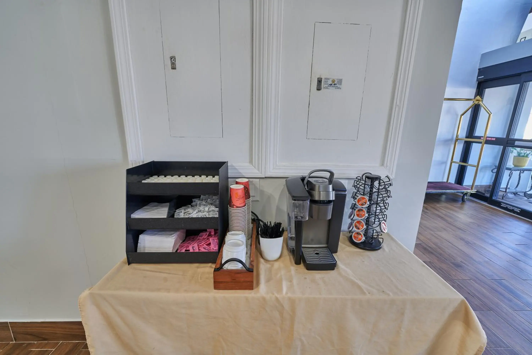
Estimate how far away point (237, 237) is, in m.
0.760
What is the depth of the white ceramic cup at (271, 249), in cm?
82.9
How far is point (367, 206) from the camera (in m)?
0.960
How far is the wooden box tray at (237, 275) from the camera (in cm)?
68.5
